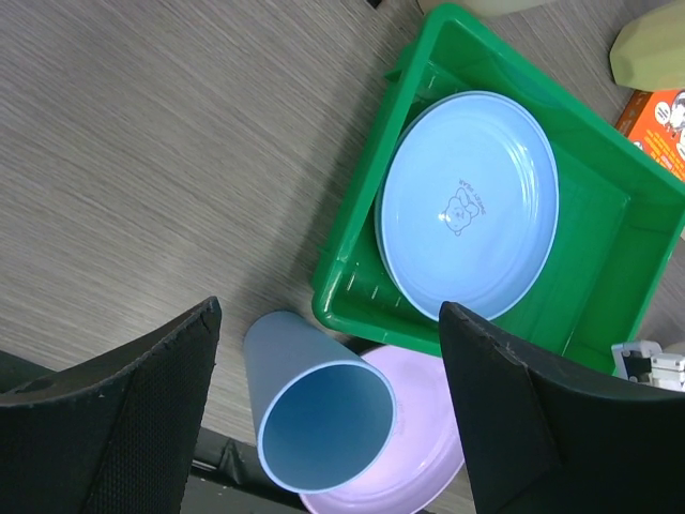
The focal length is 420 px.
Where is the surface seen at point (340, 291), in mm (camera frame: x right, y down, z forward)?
(-2, 27, 358)

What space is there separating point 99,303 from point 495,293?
337mm

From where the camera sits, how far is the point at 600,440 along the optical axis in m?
0.061

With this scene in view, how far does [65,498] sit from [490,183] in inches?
15.49

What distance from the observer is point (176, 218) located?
12.13 inches

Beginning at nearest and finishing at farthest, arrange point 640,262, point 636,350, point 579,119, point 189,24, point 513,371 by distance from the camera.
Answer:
point 513,371, point 189,24, point 636,350, point 579,119, point 640,262

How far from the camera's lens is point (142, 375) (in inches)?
3.50

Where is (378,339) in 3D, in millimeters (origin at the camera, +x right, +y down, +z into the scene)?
(27, 62, 323)

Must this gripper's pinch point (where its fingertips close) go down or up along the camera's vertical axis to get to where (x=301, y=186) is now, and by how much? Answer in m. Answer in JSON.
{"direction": "up", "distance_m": 0.077}

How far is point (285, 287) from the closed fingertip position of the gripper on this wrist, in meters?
0.208

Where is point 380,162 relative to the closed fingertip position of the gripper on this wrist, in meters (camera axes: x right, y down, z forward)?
(0.029, -0.087, 0.146)

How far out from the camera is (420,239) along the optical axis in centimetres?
37.6

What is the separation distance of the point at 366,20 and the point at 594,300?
1.311 feet

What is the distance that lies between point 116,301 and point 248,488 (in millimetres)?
213

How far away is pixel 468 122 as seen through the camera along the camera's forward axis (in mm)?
363

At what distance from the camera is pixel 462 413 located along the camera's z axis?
0.409ft

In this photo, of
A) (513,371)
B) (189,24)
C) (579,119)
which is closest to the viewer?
(513,371)

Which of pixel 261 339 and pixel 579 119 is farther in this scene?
pixel 579 119

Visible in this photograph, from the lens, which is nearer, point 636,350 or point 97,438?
point 97,438

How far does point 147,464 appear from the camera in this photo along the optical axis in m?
0.091

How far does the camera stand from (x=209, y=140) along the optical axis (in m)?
0.305

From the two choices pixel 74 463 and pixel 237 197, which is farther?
pixel 237 197

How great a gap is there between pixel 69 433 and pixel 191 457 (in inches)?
2.50

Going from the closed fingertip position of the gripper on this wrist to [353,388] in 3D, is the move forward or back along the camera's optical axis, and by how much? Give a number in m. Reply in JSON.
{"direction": "forward", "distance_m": 0.140}

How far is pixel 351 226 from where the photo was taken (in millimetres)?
296

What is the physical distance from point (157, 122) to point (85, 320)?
0.494 feet

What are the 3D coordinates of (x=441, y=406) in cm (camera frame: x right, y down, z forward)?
(10.3, 15.4, 44.0)
